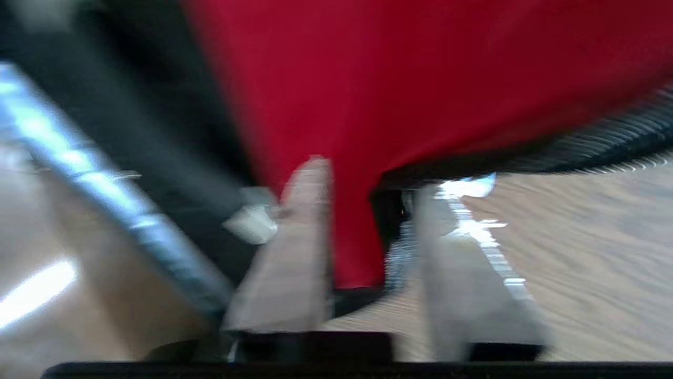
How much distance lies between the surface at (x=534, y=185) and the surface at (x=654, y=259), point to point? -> My estimate is 12.3 cm.
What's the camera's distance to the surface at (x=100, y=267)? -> It's roughly 62.1 cm from the lens.
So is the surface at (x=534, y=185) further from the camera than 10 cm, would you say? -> yes
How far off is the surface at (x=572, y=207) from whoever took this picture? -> Roughly 29.9 cm from the viewpoint.
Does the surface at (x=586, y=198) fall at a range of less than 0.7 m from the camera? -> yes
